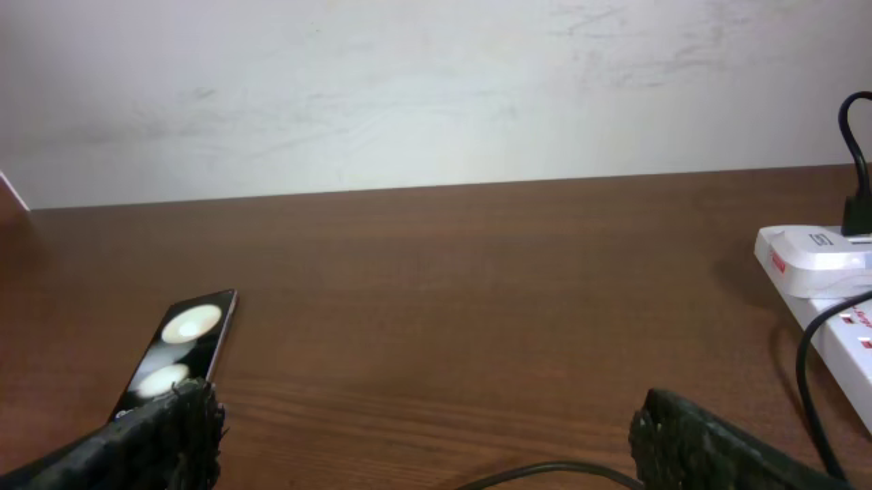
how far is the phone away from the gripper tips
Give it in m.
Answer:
roughly 0.374 m
